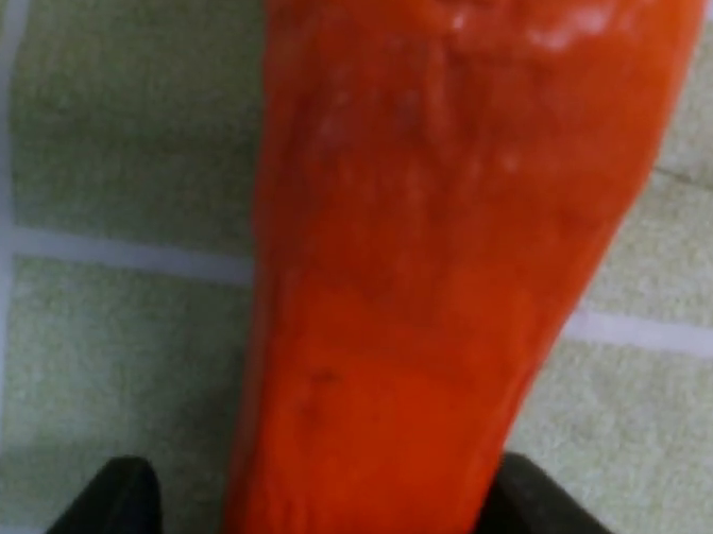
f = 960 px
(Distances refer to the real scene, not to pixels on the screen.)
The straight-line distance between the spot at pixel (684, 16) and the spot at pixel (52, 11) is 0.070 m.
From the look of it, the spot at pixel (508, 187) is 0.088 m from the camera.
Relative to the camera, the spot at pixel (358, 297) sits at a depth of 0.091 m.
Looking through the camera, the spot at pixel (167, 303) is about 0.119 m away.
